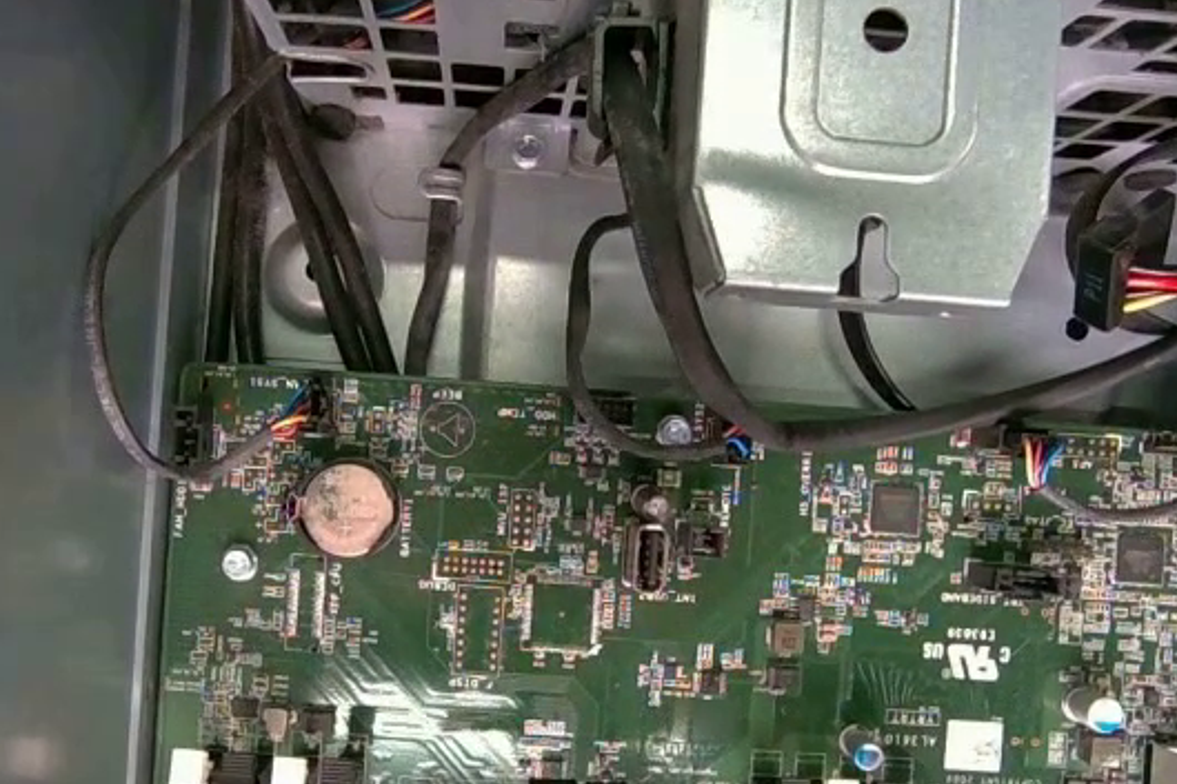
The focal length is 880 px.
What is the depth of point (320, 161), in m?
0.202
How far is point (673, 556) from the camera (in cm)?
19.7
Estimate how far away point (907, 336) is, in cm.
21.3
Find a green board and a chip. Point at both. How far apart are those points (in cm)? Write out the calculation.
Green board: at (498, 656), depth ≈ 19.7 cm
Chip: at (1140, 545), depth ≈ 20.0 cm
Difference in the image plane ≈ 14.9 cm
Depth difference = 20.0 − 19.7 = 0.3 cm
Total distance = √(difference in the image plane² + depth difference²) = √(14.9² + 0.3²) = 14.9 cm
